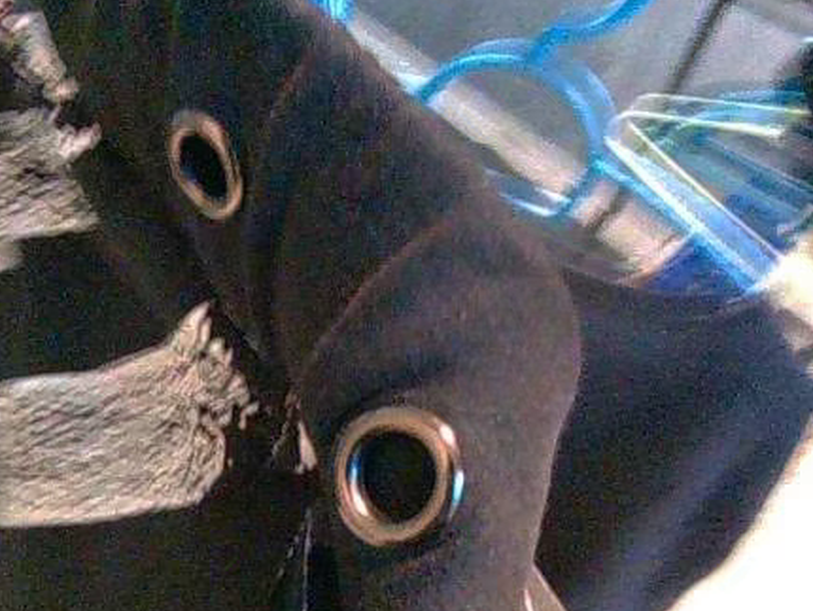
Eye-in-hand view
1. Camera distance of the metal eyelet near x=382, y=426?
2.6 inches
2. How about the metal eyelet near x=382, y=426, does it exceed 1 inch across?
No
